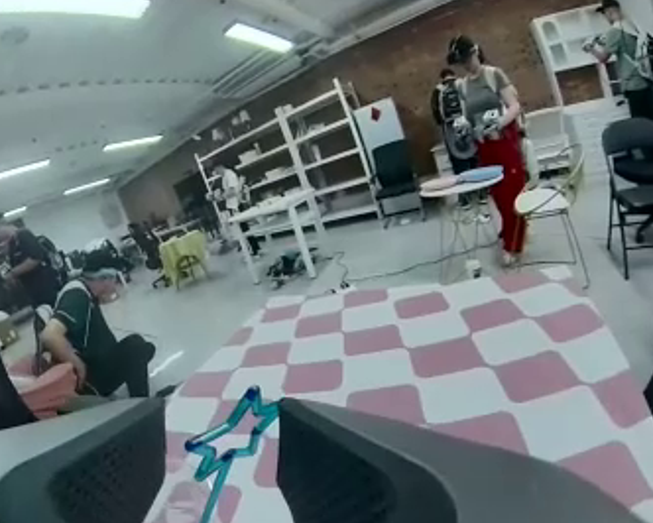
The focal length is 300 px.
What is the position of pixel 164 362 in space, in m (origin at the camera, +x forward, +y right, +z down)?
(2.061, -1.251, 0.844)

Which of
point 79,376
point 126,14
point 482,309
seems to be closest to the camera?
point 482,309

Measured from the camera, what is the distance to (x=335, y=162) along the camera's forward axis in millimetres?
4675

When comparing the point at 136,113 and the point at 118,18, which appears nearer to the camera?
the point at 118,18

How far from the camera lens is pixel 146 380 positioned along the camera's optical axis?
130.2cm

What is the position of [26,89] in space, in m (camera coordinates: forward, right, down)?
(1.695, -2.863, -1.831)

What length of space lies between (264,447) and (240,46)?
4.43 m

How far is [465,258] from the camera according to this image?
243.0 centimetres

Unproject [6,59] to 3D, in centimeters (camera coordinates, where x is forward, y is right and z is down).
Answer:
(119.1, -246.7, -176.3)

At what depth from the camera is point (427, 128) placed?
4.09m

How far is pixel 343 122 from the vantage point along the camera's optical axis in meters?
3.97

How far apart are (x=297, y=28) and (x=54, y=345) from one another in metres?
4.50

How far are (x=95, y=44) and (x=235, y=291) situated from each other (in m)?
2.98

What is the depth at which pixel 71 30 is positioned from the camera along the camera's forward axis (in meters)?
1.45

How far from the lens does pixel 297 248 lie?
393.2 centimetres

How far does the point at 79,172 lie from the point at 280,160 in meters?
3.55

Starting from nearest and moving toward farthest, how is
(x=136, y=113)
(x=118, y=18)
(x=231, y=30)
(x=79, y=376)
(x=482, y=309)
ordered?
1. (x=482, y=309)
2. (x=79, y=376)
3. (x=118, y=18)
4. (x=231, y=30)
5. (x=136, y=113)

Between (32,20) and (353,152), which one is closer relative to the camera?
(32,20)

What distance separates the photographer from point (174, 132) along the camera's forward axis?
463.6 cm

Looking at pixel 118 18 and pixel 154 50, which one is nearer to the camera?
pixel 118 18

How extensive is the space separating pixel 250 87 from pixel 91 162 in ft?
10.14

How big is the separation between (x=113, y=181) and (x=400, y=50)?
5.28 m

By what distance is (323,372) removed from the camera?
1.371ft
